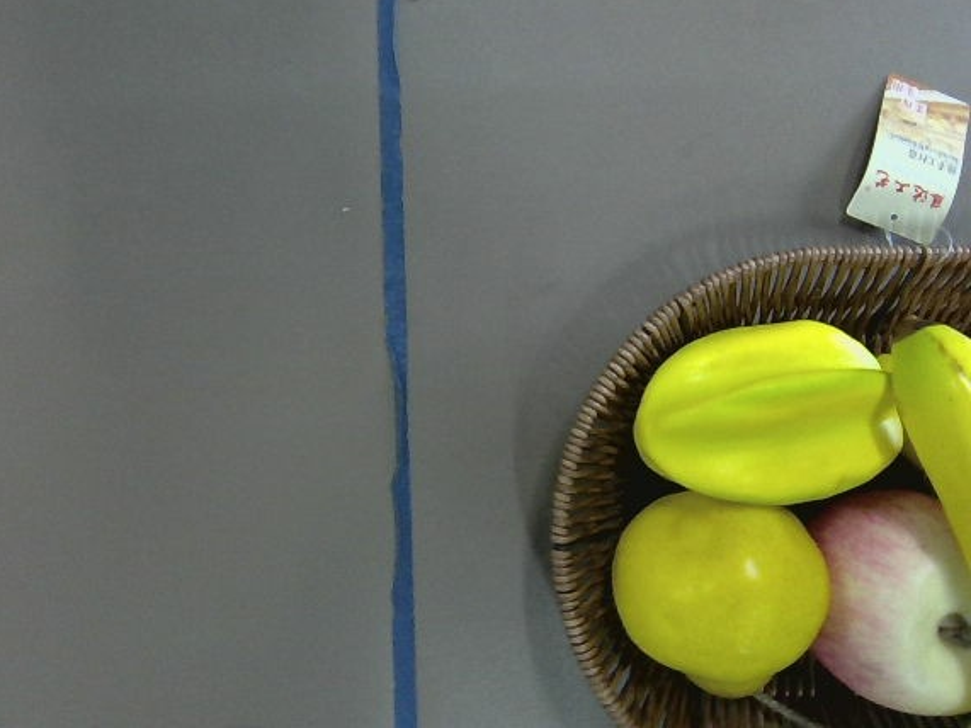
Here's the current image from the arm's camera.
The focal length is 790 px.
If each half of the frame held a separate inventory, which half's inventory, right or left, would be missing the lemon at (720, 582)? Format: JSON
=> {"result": "left"}
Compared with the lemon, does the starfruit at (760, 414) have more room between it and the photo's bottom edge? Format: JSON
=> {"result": "yes"}
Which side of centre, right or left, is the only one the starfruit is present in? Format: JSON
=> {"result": "right"}
